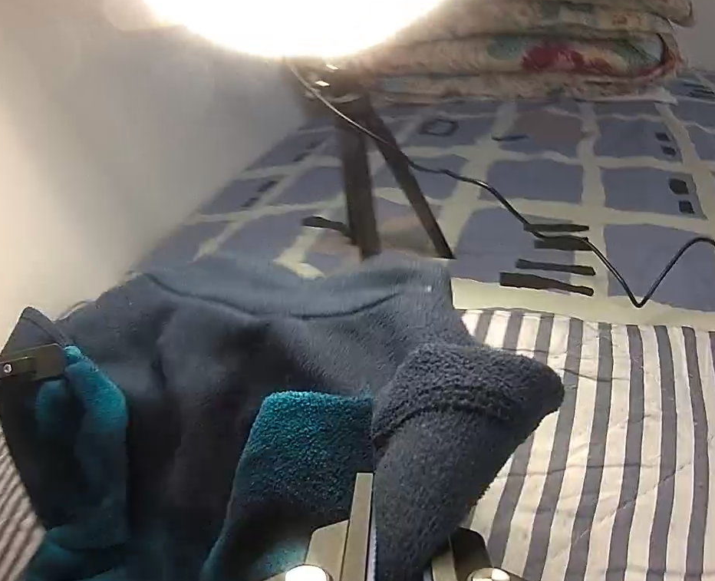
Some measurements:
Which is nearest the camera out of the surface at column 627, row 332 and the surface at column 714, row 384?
The surface at column 714, row 384
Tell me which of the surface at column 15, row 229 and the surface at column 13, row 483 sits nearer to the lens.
The surface at column 13, row 483
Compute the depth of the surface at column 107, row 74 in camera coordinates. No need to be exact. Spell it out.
Sixty centimetres
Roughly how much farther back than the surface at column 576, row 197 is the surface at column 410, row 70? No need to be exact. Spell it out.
Forty-one centimetres
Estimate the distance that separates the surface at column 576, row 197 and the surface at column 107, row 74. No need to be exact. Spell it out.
Sixty-eight centimetres
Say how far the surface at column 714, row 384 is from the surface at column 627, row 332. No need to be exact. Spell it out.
Eight centimetres
